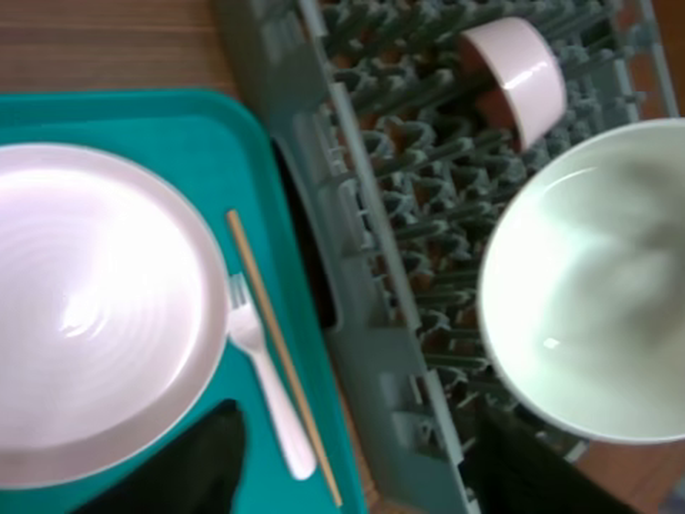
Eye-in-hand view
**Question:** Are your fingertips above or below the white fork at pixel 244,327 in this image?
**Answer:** Below

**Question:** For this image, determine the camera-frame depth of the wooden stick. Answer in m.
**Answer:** Roughly 0.330 meters

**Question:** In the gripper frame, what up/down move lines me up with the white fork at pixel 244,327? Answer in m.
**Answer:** 0.115 meters down

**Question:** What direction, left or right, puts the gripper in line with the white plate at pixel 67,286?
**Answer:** Left

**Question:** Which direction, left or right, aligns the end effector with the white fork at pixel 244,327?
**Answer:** Left

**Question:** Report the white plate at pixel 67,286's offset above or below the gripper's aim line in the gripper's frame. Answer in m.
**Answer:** 0.062 meters down

